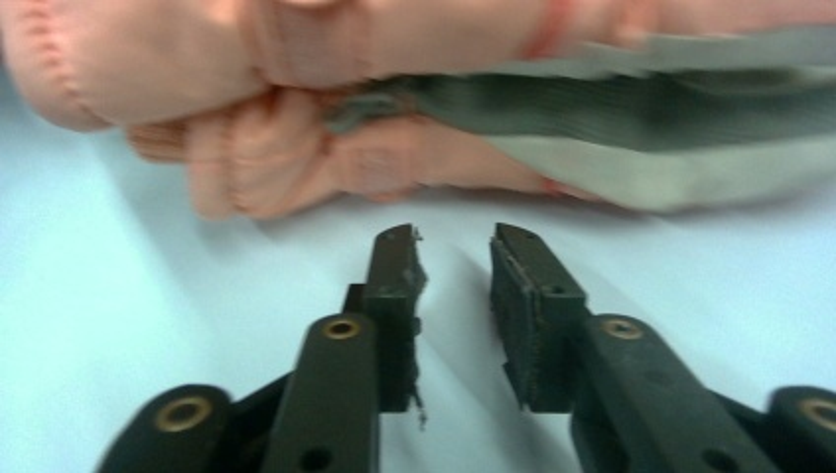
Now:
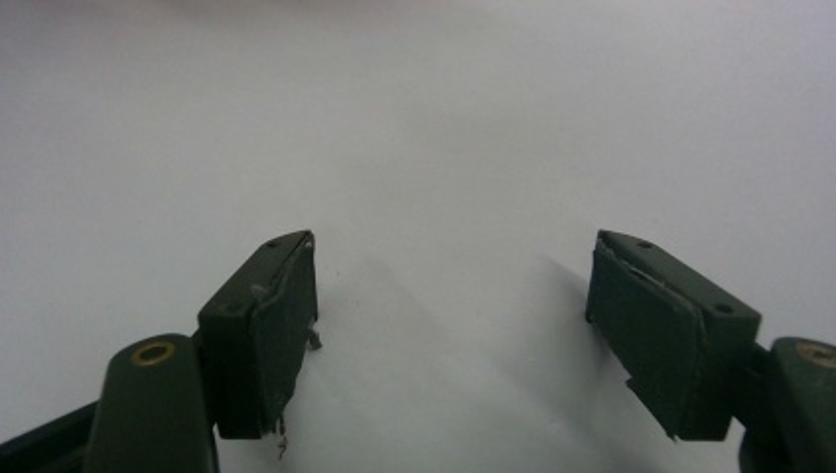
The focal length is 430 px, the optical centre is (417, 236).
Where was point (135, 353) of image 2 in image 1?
on the gripper
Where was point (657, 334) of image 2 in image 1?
on the gripper
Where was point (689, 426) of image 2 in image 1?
on the gripper
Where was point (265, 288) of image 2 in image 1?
on the gripper
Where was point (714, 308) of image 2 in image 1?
on the gripper
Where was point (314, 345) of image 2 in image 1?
on the gripper
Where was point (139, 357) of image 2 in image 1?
on the gripper
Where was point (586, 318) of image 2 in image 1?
on the gripper
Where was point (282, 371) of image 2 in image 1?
on the gripper
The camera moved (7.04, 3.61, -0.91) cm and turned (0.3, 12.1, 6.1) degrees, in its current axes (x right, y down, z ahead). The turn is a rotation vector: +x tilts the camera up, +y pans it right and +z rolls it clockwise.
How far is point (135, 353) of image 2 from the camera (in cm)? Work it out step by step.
In image 1: it moves with the camera, so can't triangulate
Depth: about 5.8 cm
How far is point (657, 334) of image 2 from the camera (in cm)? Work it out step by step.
In image 1: it moves with the camera, so can't triangulate
Depth: about 7.2 cm
